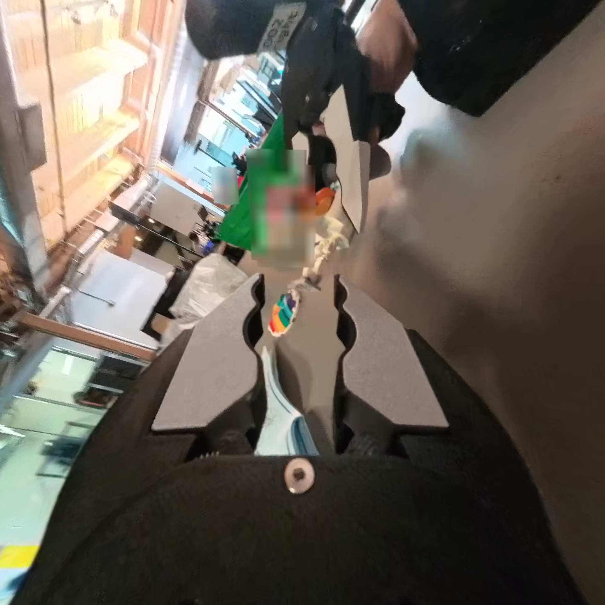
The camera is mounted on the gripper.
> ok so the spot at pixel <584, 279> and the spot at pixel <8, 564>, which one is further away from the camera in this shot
The spot at pixel <8, 564>, by depth.
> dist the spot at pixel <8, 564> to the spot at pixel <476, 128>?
Roughly 257.1 inches in a straight line.
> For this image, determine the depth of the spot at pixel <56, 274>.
The depth is 186.8 inches.
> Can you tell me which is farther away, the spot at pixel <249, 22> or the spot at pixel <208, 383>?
The spot at pixel <249, 22>.
